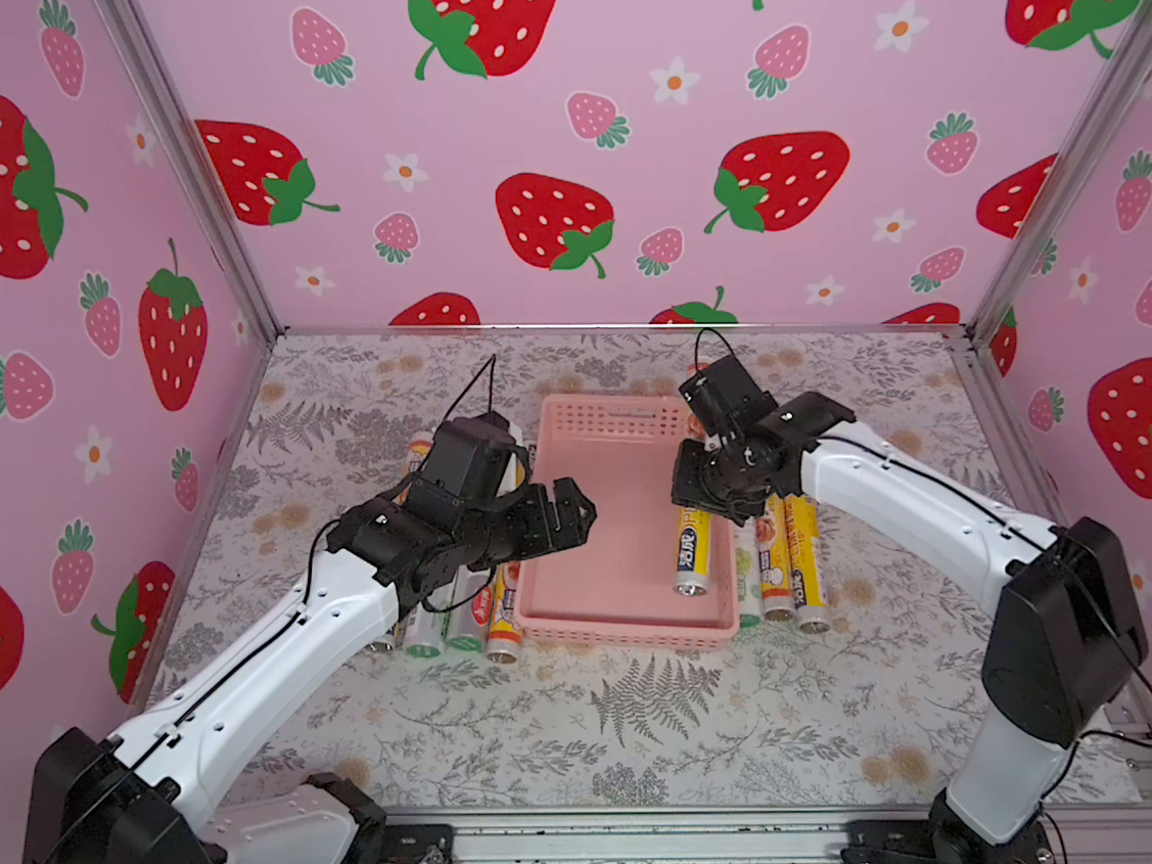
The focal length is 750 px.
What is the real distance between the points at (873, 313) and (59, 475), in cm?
118.0
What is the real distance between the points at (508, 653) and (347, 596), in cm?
40.4
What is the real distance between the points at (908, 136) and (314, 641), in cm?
96.0
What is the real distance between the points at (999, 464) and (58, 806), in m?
1.119
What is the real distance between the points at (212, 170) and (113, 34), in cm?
20.1
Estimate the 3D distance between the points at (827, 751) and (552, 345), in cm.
70.0
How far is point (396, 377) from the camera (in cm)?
117.7
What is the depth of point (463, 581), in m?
0.919
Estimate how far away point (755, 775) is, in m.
0.810
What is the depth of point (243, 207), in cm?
108.8
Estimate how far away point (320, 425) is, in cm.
111.6
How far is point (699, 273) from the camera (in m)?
1.195
